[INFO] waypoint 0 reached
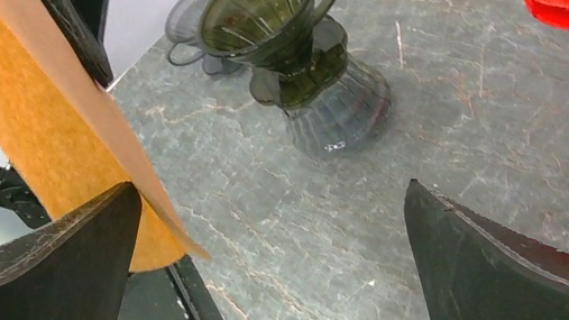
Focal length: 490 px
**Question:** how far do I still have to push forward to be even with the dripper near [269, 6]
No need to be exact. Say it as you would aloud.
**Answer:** Twenty-six centimetres

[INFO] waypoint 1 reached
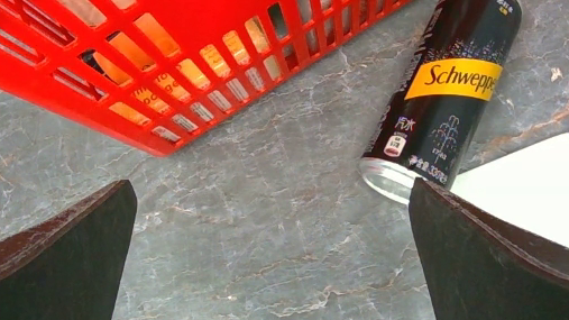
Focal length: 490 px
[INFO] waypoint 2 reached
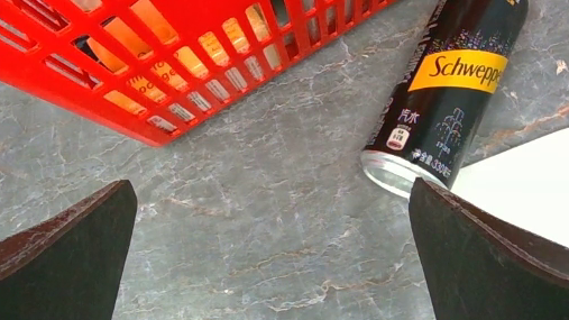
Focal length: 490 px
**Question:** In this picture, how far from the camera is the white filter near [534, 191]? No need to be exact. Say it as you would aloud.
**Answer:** Thirty centimetres

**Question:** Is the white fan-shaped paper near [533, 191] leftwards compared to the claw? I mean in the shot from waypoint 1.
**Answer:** No

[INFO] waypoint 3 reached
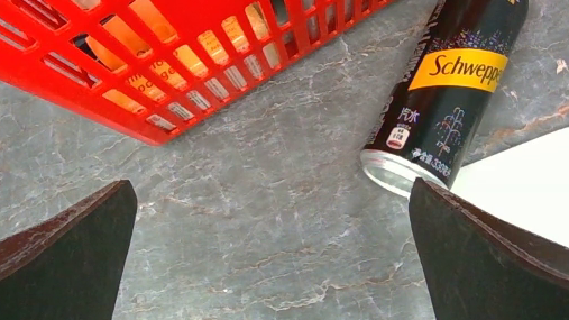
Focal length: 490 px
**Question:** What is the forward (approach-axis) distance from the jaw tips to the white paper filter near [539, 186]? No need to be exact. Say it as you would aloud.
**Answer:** Eight centimetres

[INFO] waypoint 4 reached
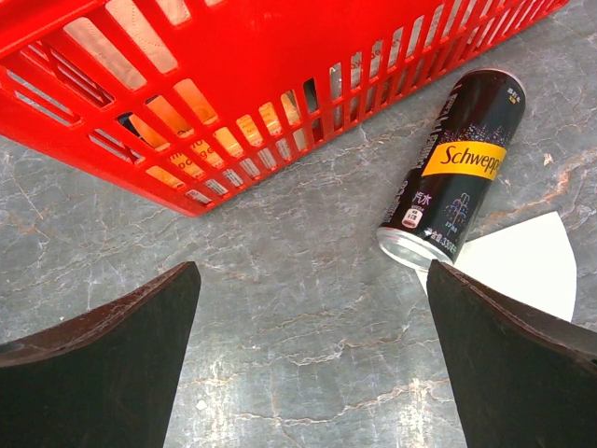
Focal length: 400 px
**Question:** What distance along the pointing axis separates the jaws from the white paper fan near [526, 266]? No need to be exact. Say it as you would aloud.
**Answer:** Eight centimetres

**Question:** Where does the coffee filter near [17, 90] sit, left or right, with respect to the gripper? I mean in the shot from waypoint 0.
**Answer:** Left

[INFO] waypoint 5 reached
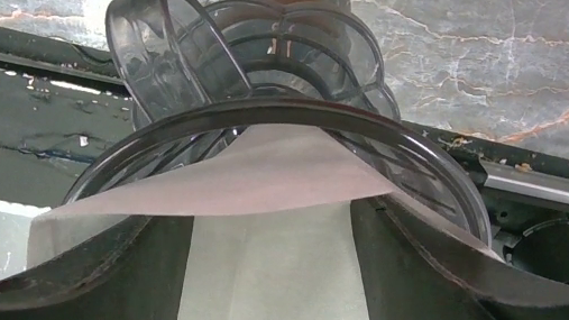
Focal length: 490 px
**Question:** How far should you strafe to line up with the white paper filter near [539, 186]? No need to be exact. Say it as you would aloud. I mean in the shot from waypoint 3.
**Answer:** Right by seventeen centimetres

